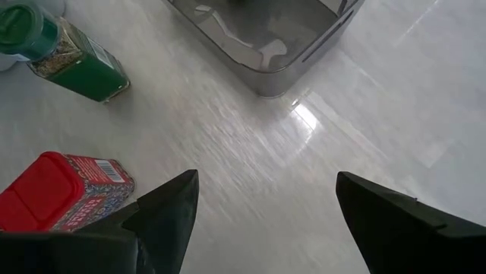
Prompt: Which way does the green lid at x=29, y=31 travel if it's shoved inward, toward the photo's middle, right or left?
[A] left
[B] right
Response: B

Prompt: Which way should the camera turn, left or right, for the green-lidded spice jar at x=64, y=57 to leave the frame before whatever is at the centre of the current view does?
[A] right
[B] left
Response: A

